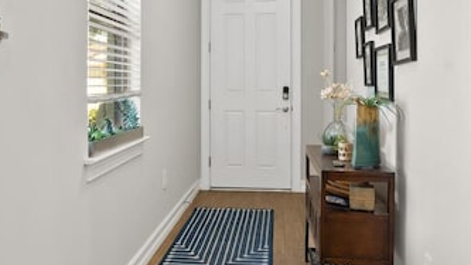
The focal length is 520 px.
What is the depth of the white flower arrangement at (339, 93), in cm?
289.3
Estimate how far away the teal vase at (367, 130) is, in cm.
251.0
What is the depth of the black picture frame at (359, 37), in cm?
365.6
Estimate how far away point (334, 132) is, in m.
2.980
